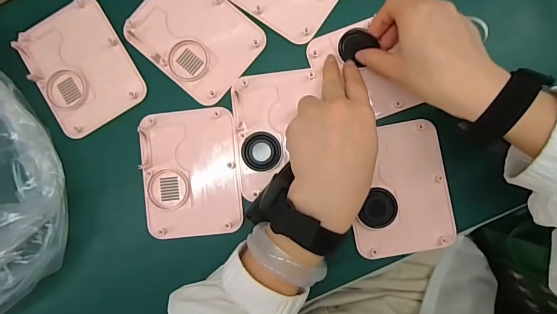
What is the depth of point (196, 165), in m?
0.362
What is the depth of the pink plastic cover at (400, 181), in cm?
35.6
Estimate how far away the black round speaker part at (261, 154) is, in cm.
36.2
